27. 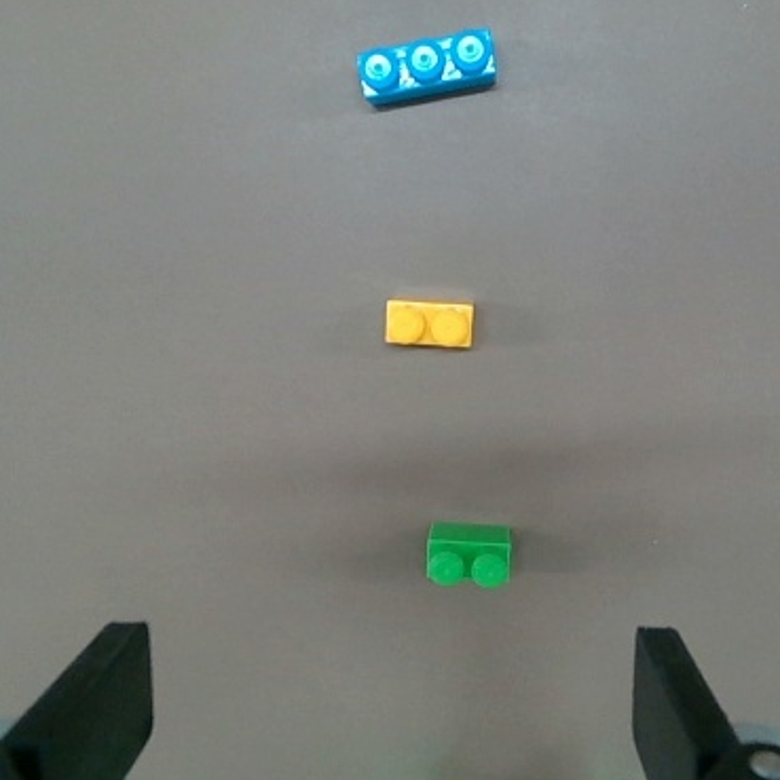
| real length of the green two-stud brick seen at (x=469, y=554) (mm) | 66 |
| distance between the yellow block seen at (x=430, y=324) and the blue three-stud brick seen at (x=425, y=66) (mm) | 180 |
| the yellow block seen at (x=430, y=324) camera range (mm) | 595 |
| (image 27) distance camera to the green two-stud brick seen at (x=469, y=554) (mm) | 618 |
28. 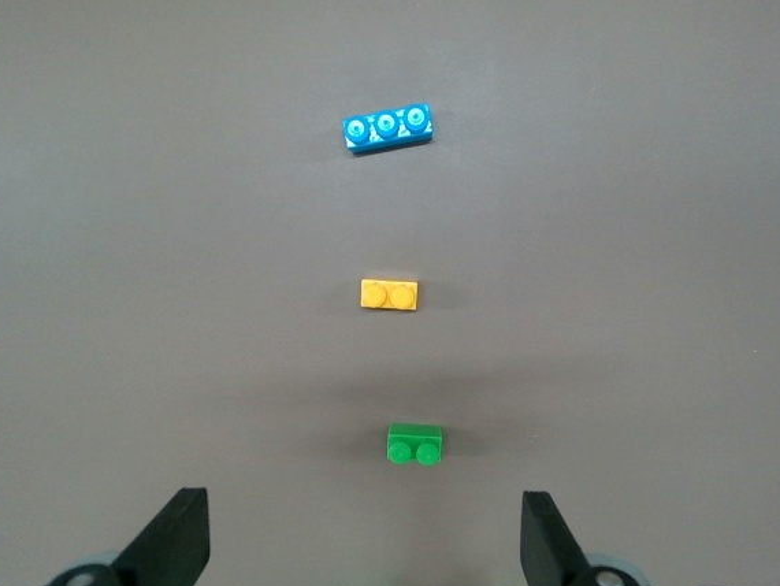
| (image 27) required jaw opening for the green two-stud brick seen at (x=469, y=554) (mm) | 43 |
